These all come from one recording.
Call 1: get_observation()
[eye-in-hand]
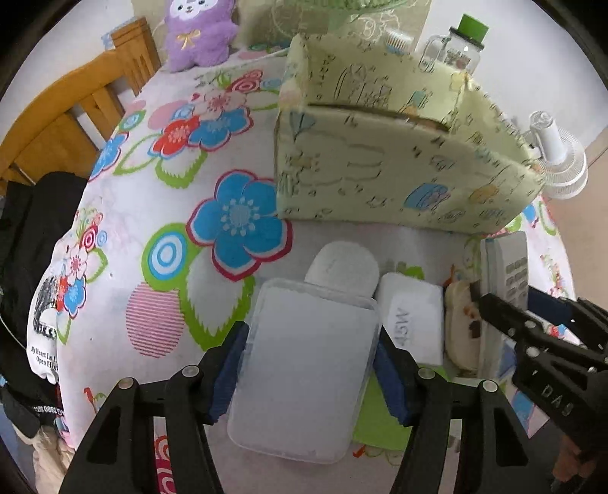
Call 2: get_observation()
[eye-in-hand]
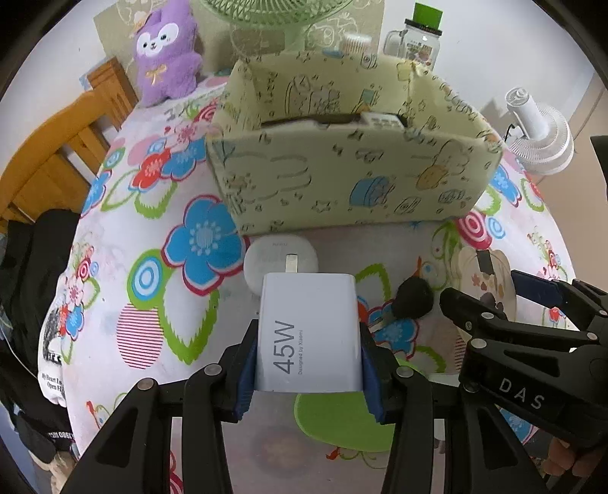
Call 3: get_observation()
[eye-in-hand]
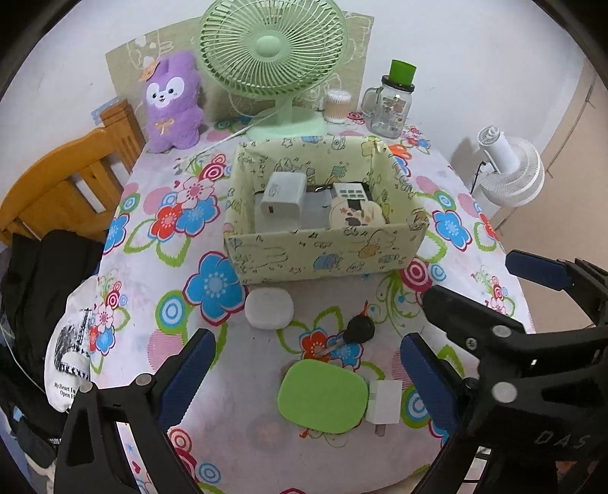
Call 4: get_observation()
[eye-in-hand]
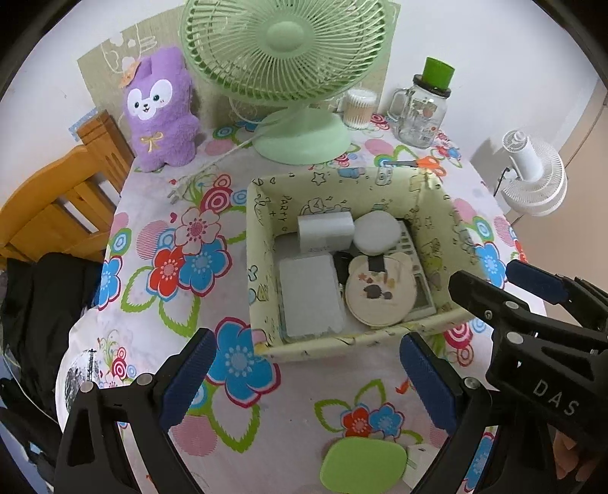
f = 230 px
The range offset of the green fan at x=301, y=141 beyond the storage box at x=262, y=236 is 6.0 inches.
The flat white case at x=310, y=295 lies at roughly 8.4 inches from the camera.
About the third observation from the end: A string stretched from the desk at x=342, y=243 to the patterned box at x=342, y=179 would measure 2.5 inches.
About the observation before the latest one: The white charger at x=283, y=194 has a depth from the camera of 10.0 inches.
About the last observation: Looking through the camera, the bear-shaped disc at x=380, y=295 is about 8.7 inches away.
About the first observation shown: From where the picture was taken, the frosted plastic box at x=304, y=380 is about 3.5 inches away.
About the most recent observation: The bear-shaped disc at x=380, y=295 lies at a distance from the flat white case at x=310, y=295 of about 2.8 inches.
